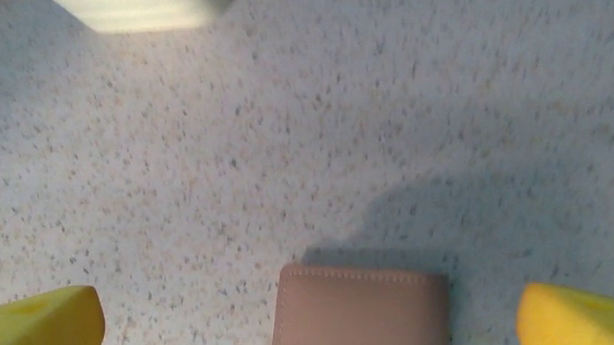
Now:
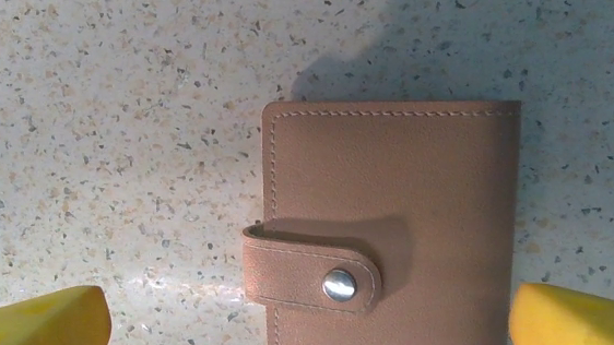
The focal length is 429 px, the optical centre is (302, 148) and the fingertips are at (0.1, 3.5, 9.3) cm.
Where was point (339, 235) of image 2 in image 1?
out of view
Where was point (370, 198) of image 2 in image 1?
[347, 336]
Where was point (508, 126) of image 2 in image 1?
[439, 291]
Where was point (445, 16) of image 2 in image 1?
[403, 219]
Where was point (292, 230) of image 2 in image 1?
out of view
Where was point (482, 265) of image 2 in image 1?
out of view
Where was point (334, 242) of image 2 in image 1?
out of view
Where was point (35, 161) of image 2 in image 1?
[112, 294]
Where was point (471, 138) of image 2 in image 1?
[416, 298]
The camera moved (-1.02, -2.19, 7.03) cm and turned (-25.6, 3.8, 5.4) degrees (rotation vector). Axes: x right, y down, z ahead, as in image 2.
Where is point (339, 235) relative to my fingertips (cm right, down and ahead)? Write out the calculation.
Match in image 1: out of view, so can't triangulate
Depth: about 12.5 cm
Right of the camera = (x - centre x) * depth / focal length = (339 - 302) * 12.5 / 429 = 1.1 cm
Down from the camera = (y - centre y) * depth / focal length = (235 - 148) * 12.5 / 429 = 2.5 cm
Offset = (right, down, depth) - fingertips = (1.1, 2.5, 12.5) - (0.1, 3.5, 9.3) = (1.0, -1.0, 3.2) cm
If I closed now, would that point be between the fingertips? no
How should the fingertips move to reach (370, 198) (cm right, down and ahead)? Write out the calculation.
Match in image 1: (347, 336)
Lens distortion: small
Without the rotation = (347, 336) rotated by (25.6, -3.8, -5.4) degrees = (323, 130)
Parallax in y = 130 - 198 = -68 px
Pixels from centre = 130 - 148 = -18 px
Depth = (focal length * move down - pixels from centre * move ahead) / parallax = (429 * (-2.19) - (-18) * 7.03) / (-68) = (-939.51 - (-126.54)) / (-68) = -812.97 / (-68) = 12.0 cm
Right of the camera = (x - centre x) * depth / focal length = (370 - 302) * 12.0 / 429 = 1.9 cm
Down from the camera = (y - centre y) * depth / focal length = (198 - 148) * 12.0 / 429 = 1.4 cm
Offset = (right, down, depth) - fingertips = (1.9, 1.4, 12.0) - (0.1, 3.5, 9.3) = (1.8, -2.1, 2.7) cm
If I closed now, would that point be between the fingertips? no
